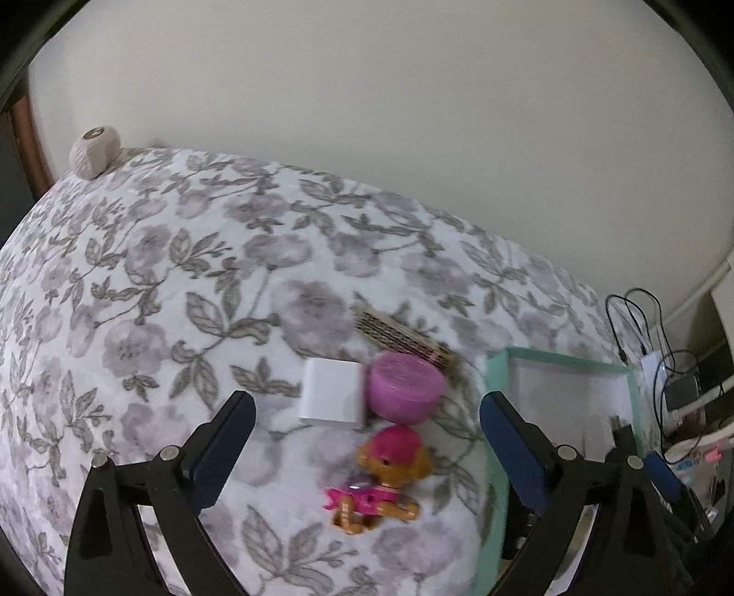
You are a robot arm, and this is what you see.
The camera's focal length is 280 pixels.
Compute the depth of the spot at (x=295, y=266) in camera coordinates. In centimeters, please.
Approx. 25.0 centimeters
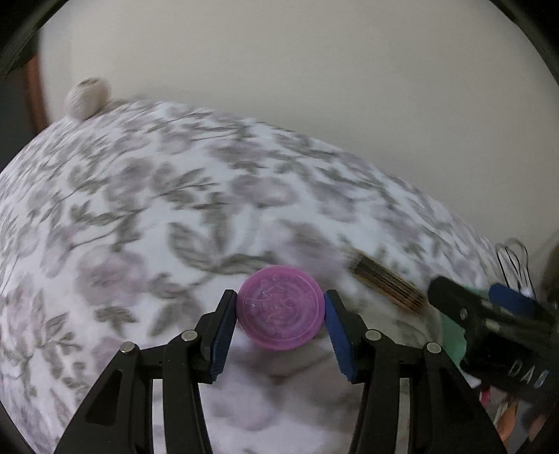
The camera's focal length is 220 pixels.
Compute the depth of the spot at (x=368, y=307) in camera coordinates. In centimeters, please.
Approx. 15.9 centimeters
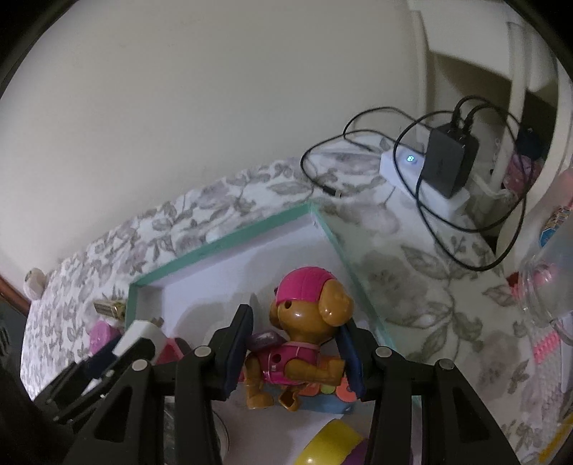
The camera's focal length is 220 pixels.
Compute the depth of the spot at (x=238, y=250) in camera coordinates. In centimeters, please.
Approx. 22.7 centimeters
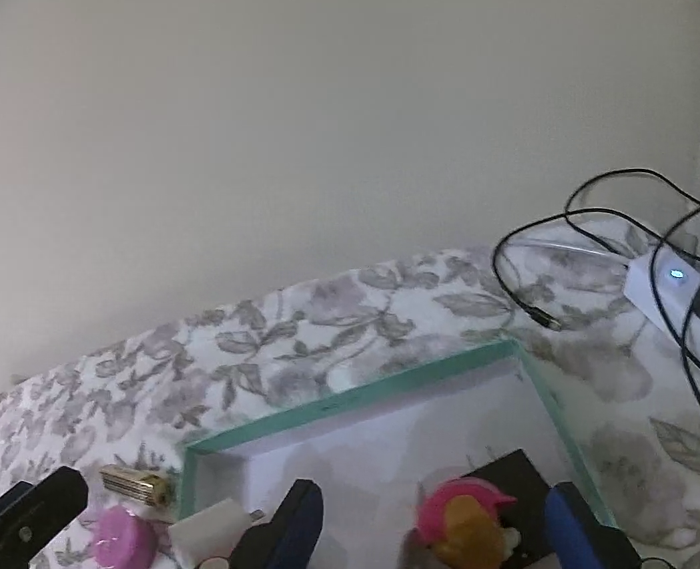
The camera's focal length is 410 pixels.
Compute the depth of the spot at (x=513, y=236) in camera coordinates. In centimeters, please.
Approx. 36.0 centimeters
